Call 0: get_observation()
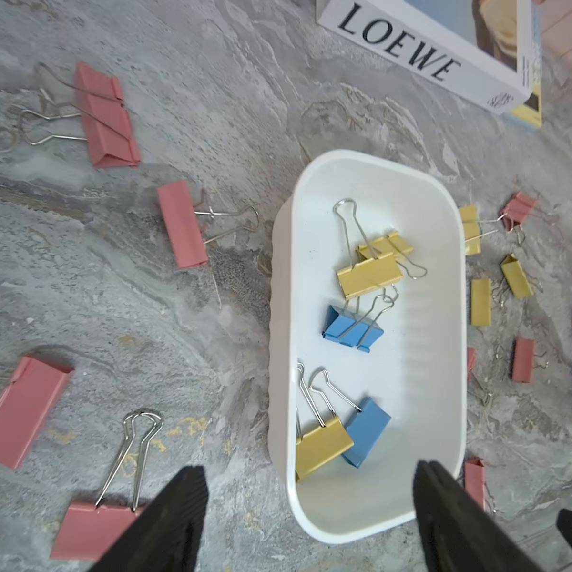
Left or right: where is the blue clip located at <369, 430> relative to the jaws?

Right.

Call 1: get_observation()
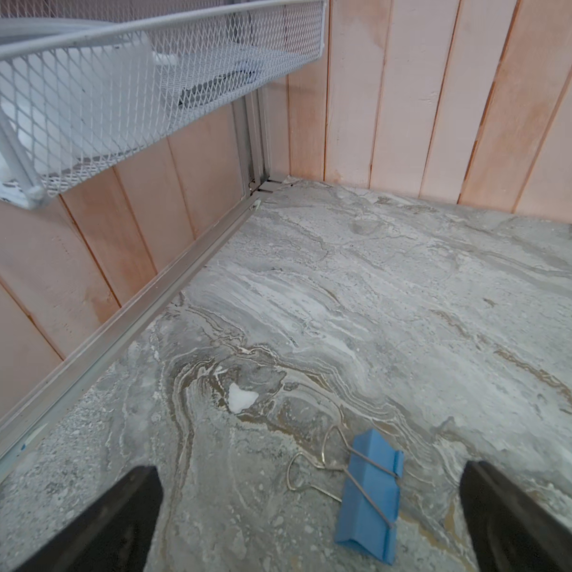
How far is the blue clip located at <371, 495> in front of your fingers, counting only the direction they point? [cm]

3.7 cm.

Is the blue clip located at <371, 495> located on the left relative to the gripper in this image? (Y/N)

N.

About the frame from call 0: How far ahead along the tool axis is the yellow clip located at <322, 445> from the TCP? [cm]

11.4 cm.

